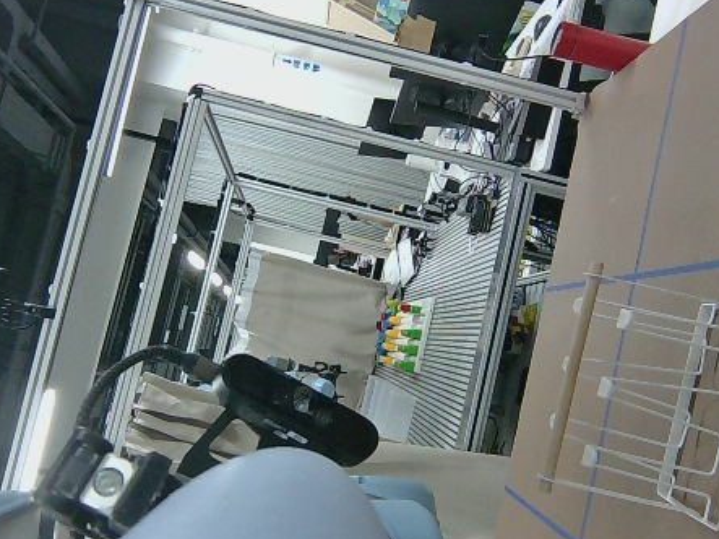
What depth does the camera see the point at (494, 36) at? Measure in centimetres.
The depth is 230.6 cm.
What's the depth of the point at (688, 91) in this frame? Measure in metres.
Depth: 1.074 m.
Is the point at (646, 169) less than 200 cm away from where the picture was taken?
Yep
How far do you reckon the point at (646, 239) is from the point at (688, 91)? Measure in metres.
Around 0.216 m.
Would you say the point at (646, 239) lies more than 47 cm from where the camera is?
Yep
